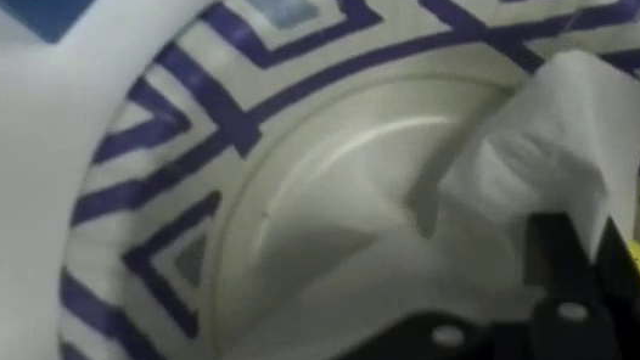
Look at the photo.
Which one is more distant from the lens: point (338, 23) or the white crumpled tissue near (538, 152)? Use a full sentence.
Looking at point (338, 23) and the white crumpled tissue near (538, 152), the one further back is point (338, 23).

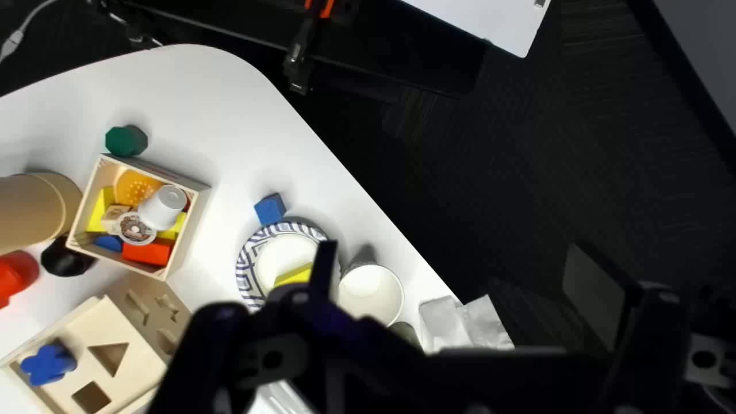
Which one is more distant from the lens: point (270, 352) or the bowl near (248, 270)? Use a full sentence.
Looking at point (270, 352) and the bowl near (248, 270), the one further back is the bowl near (248, 270).

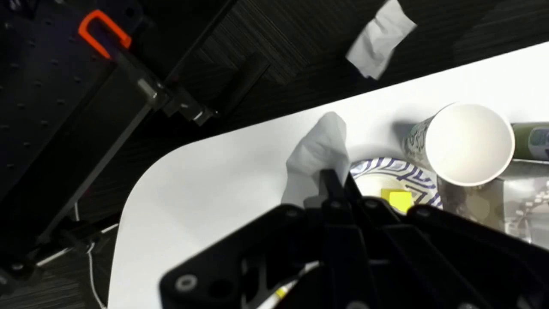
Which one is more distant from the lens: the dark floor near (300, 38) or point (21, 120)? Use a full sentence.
Looking at the dark floor near (300, 38) and point (21, 120), the one further back is the dark floor near (300, 38).

